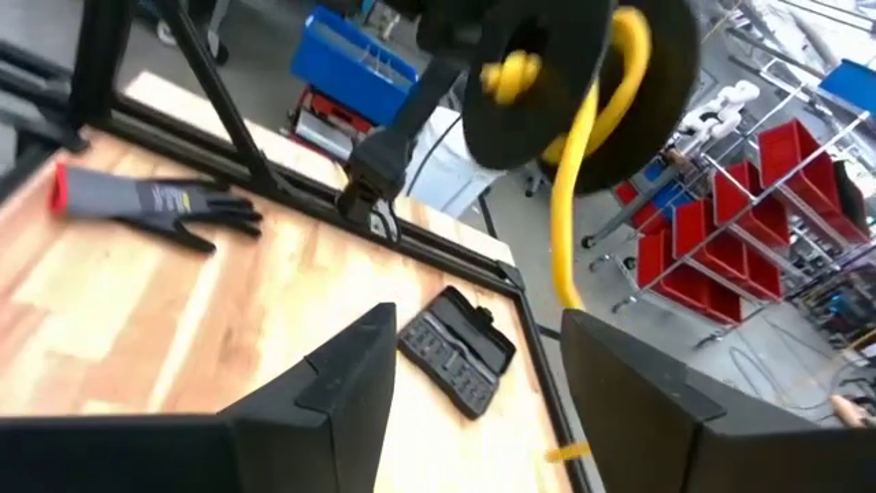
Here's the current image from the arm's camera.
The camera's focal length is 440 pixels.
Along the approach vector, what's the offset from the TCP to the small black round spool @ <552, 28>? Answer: It's 0.038 m.
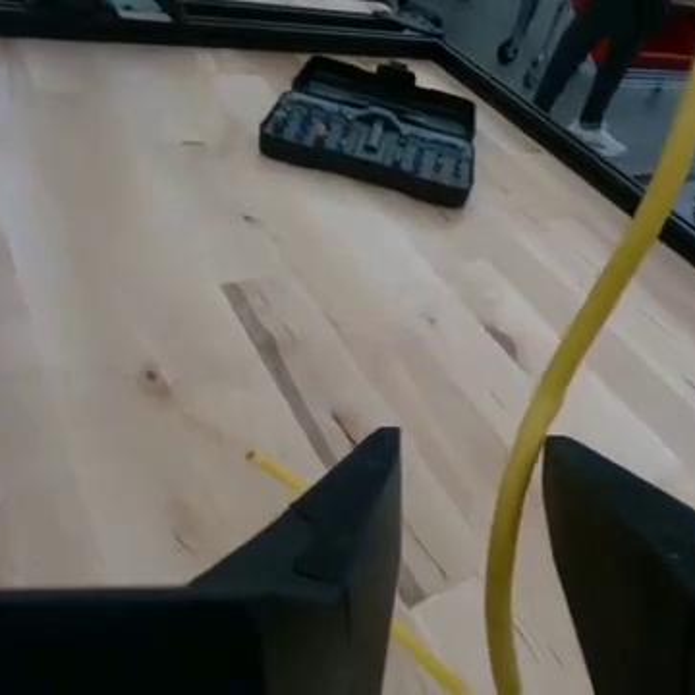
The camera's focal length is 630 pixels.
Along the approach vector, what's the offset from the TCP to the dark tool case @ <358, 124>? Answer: It's 0.414 m.
